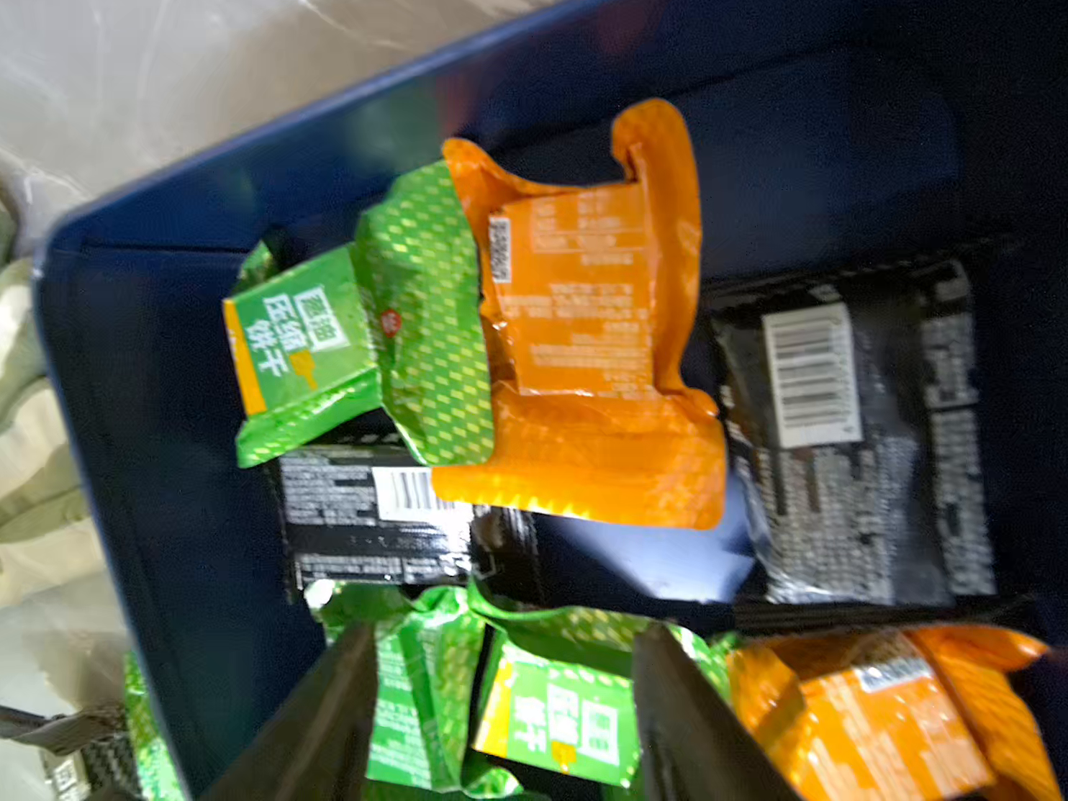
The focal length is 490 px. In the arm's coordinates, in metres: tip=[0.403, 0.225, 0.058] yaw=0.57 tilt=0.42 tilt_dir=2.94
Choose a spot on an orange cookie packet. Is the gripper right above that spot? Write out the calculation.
Orange cookie packet: at (609, 448)
Where the gripper would land: (537, 544)
Offset right in the picture ~ 0.019 m
Offset up in the picture ~ 0.029 m
Picture right, in the arm's axes = (cos(yaw), sin(yaw)) = (cos(0.57), sin(0.57)) = (0.842, 0.540)
Picture up, in the arm's axes = (-sin(yaw), cos(yaw)) = (-0.540, 0.842)
Move = offset right * picture right + offset up * picture up = 0.019 * (0.842, 0.540) + 0.029 * (-0.540, 0.842) = (0.000, 0.035) m
Target = tip + move = (0.403, 0.225) + (0.000, 0.035) = (0.403, 0.260) m
Distance to move = sqrt(0.000**2 + 0.035**2) = 0.035 m
Lined up (within 0.02 m)? 0.035 >= 0.02, so no
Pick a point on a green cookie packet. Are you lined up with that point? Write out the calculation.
Green cookie packet: at (432, 631)
Where the gripper would land: (537, 544)
Offset right in the picture ~ -0.026 m
Offset up in the picture ~ -0.022 m
Picture right, in the arm's axes = (cos(yaw), sin(yaw)) = (cos(0.57), sin(0.57)) = (0.842, 0.540)
Picture up, in the arm's axes = (-sin(yaw), cos(yaw)) = (-0.540, 0.842)
Move = offset right * picture right + offset up * picture up = -0.026 * (0.842, 0.540) + (-0.022) * (-0.540, 0.842) = (-0.010, -0.033) m
Target = tip + move = (0.403, 0.225) + (-0.010, -0.033) = (0.393, 0.192) m
Distance to move = sqrt((-0.010)**2 + (-0.033)**2) = 0.034 m
Lined up (within 0.02 m)? 0.034 >= 0.02, so no
